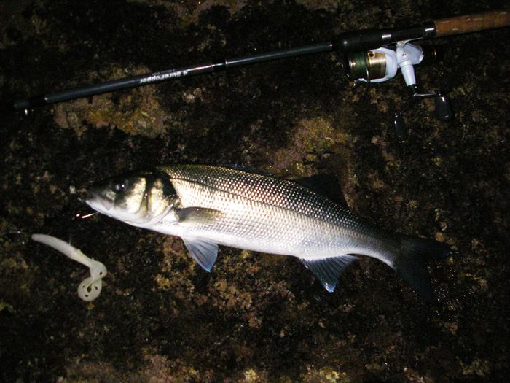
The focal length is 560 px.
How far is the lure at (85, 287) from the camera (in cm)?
74.0
